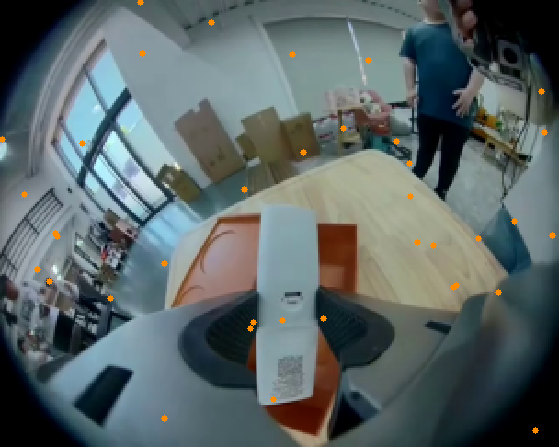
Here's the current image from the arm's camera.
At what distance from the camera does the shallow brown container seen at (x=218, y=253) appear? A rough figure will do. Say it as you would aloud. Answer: twenty-one centimetres
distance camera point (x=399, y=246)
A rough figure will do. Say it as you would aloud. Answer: eighteen centimetres
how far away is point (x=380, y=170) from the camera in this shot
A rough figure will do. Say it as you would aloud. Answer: thirty-one centimetres
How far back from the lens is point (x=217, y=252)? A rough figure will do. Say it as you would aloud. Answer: twenty-one centimetres
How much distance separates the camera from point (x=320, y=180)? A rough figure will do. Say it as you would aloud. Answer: thirty-seven centimetres
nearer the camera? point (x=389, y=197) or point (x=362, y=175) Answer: point (x=389, y=197)
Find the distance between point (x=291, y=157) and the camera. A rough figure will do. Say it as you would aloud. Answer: two hundred thirty-nine centimetres
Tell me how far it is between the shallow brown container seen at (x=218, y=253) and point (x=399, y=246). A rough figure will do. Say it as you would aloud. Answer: thirty-one centimetres
